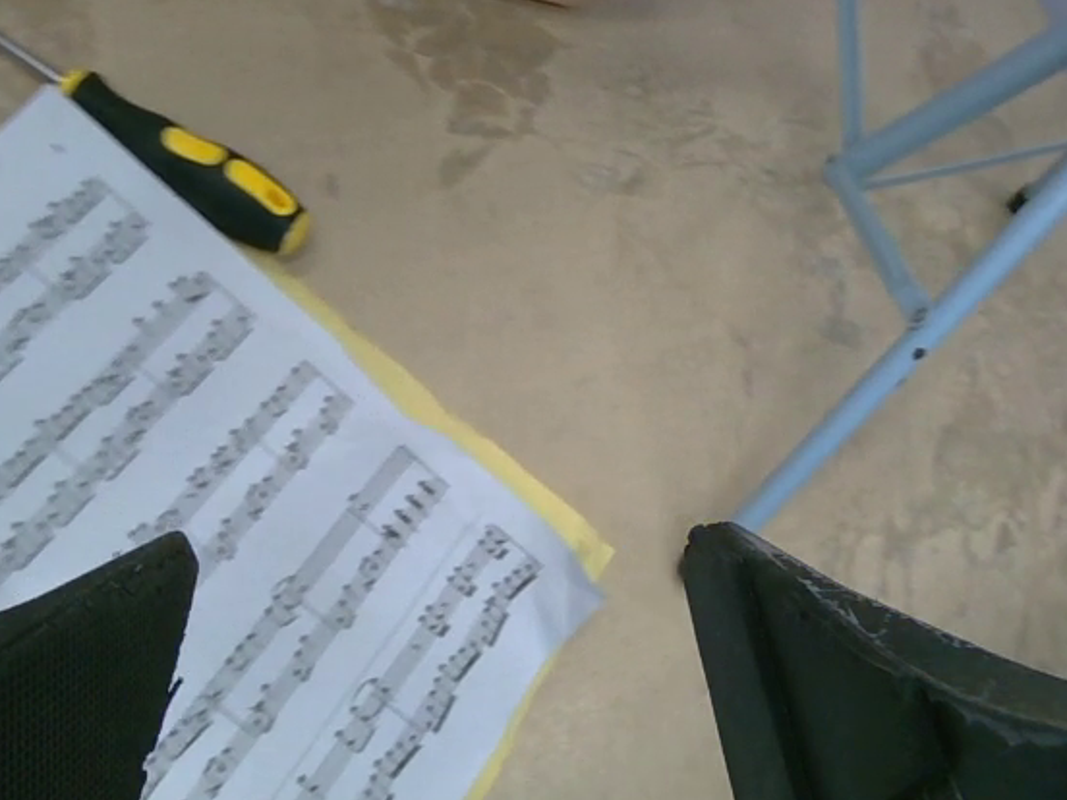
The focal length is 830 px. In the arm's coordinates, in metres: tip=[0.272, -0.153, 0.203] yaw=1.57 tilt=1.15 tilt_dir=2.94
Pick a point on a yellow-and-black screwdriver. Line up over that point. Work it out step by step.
Yellow-and-black screwdriver: at (229, 190)
Going straight down, the gripper lands at: (264, 592)
Offset right in the picture ≈ -0.030 m
Offset up in the picture ≈ 0.146 m
Picture right, in the arm's axes = (cos(yaw), sin(yaw)) = (cos(1.57), sin(1.57)) = (0.001, 1.000)
Picture up, in the arm's axes = (-sin(yaw), cos(yaw)) = (-1.000, 0.001)
Move = offset right · picture right + offset up · picture up = -0.030 · (0.001, 1.000) + 0.146 · (-1.000, 0.001) = (-0.146, -0.030) m
Goal = tip + move = (0.272, -0.153) + (-0.146, -0.030) = (0.126, -0.183) m
Distance to move = √((-0.146)² + (-0.030)²) = 0.149 m
Already lined up (within 0.02 m)? 0.149 ≥ 0.02, so no
